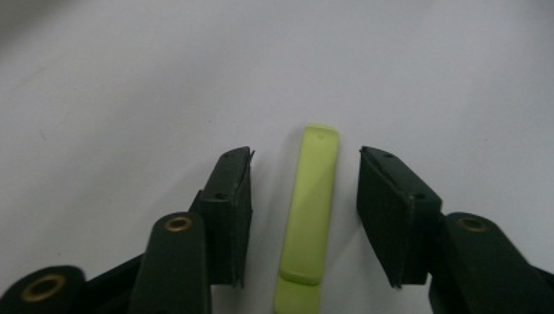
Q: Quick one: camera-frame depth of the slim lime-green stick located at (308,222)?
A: 9.7 centimetres
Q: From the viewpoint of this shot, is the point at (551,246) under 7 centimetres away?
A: no
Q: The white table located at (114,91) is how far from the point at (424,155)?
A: 12.9 centimetres
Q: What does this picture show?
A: It shows a black robotic gripper with its jaws open on either side of a narrow lime-green object on a plain whitish surface.
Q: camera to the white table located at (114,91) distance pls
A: 12.8 centimetres
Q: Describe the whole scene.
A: Two black gripper jaws reach in from the lower left and lower right, with a slim yellow-green object lying between them. The object runs up from the bottom edge of the picture and has a rounded-off far end. Everything rests on or above a plain, pale surface with nothing else on it.
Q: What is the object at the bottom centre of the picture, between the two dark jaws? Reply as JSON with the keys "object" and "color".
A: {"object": "slim stick-like plastic piece", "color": "lime green"}
